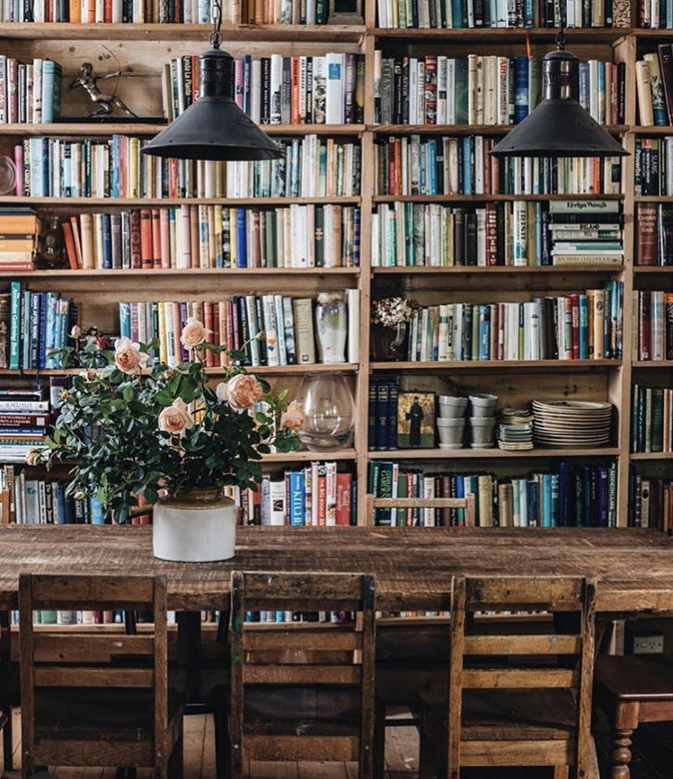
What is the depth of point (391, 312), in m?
4.398
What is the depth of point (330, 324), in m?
4.410
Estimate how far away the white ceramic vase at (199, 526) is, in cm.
301.8
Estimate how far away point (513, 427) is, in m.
4.449
